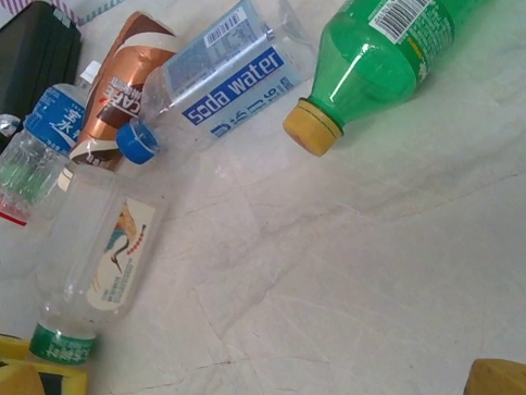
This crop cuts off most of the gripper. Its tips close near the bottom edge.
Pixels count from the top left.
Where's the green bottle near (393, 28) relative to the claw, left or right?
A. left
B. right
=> B. right
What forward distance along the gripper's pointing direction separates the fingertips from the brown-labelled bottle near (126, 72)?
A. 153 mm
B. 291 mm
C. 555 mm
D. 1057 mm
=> B. 291 mm
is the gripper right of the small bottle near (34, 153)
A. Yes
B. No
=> A. Yes
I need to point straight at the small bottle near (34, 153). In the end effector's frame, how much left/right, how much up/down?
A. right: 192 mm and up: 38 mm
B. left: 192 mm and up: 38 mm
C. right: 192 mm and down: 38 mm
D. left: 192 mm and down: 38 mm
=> D. left: 192 mm and down: 38 mm
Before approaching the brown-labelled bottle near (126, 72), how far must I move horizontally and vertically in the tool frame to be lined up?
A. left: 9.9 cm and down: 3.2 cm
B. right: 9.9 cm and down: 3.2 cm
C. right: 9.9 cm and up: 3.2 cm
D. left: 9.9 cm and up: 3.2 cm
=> D. left: 9.9 cm and up: 3.2 cm
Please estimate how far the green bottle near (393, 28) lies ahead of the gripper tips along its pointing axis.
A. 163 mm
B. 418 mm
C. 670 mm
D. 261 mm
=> A. 163 mm
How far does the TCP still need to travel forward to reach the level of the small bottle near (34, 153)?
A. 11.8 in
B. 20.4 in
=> A. 11.8 in
